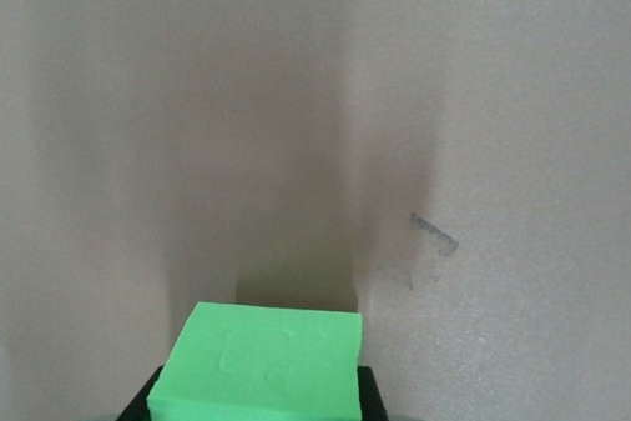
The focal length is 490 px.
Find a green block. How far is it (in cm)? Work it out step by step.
Pixel: (255, 395)
Endpoints: (151, 411), (359, 413)
Apparent size = √((359 − 151)² + (413 − 411)²) = 208 px
Physical size ≈ 5.3 cm
Depth = focal length × physical size ÷ apparent size = 490 × 5.3 ÷ 208 = 12.5 cm
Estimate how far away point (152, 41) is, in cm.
17.0
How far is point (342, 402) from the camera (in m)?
0.126
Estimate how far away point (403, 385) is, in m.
0.186
